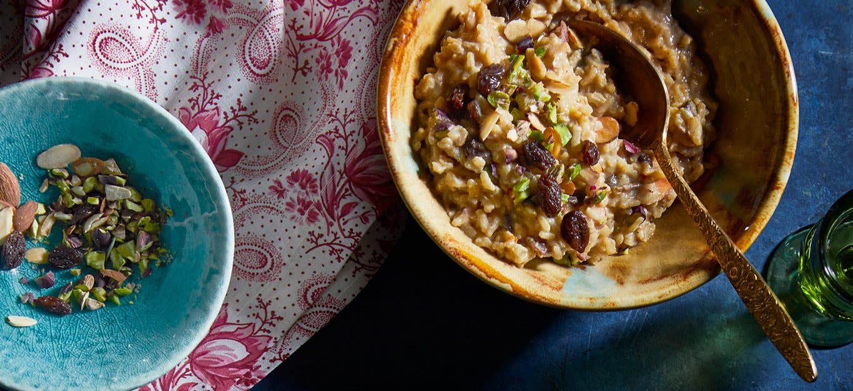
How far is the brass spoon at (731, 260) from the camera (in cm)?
59.0
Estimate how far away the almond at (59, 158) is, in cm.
61.6
